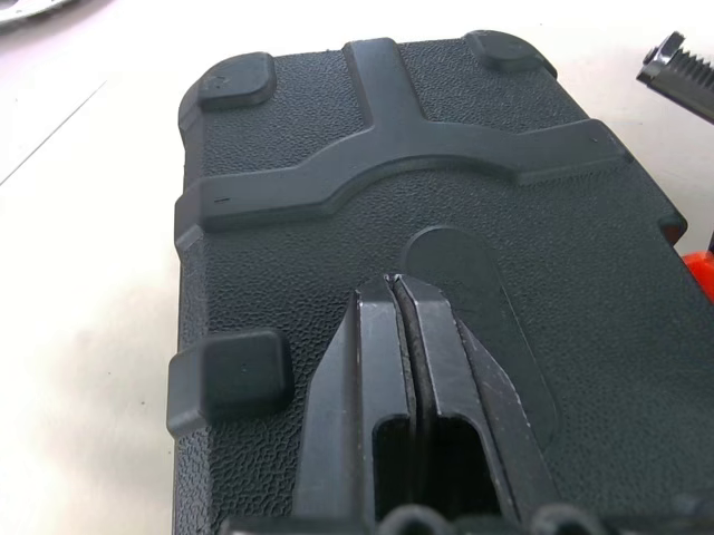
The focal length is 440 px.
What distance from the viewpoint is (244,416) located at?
89 millimetres

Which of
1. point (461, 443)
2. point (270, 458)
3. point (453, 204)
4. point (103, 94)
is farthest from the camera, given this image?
point (103, 94)

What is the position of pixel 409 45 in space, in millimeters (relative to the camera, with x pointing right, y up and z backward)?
(19, 80, -157)

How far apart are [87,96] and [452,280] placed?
0.619 feet

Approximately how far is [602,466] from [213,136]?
0.128 metres

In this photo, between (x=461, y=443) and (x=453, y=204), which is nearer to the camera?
(x=461, y=443)

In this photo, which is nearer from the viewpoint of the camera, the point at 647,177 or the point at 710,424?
the point at 710,424

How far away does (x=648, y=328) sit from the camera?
4.02 inches

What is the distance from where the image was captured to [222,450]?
0.286 ft

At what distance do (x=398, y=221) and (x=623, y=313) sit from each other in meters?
0.058

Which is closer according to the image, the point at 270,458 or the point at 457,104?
the point at 270,458

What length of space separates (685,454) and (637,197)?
6.8 centimetres

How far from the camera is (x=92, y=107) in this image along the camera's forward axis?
7.63 inches

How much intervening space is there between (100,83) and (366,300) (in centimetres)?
19.5

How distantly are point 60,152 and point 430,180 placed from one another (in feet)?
0.506

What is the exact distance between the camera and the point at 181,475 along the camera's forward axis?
0.287 ft

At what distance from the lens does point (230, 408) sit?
0.087 meters

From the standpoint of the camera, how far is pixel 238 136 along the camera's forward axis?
0.131 metres

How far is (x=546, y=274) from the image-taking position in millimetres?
109

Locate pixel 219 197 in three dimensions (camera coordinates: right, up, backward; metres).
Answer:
(-0.036, 0.018, -0.116)

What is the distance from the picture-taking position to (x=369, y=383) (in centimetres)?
6.2

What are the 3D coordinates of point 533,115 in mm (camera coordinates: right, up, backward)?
(56, 48, -138)

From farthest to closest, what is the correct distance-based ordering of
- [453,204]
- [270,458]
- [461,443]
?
[453,204], [270,458], [461,443]
